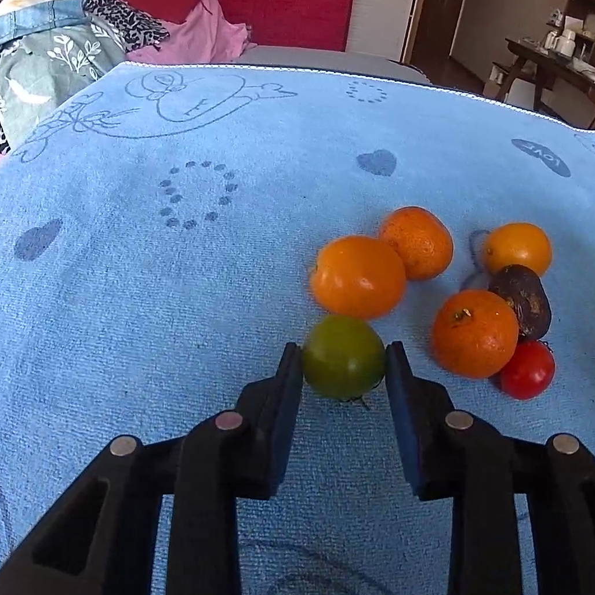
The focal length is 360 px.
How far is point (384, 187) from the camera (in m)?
0.235
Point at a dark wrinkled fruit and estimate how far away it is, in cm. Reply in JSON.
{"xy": [522, 300], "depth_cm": 15.5}
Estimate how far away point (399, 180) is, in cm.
24.3
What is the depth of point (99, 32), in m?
0.645
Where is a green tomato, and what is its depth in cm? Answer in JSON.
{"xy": [343, 365], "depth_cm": 11.3}
